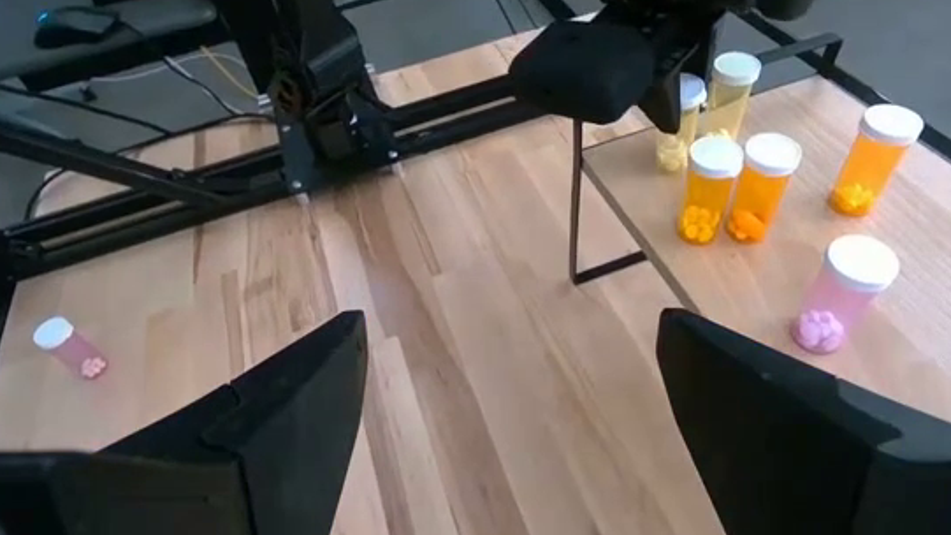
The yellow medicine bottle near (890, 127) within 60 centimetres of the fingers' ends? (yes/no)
Yes.
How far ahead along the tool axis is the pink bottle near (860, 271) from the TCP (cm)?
Roughly 12.2 centimetres.
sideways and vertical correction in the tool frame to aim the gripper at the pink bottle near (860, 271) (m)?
Right by 0.154 metres; down by 0.043 metres.
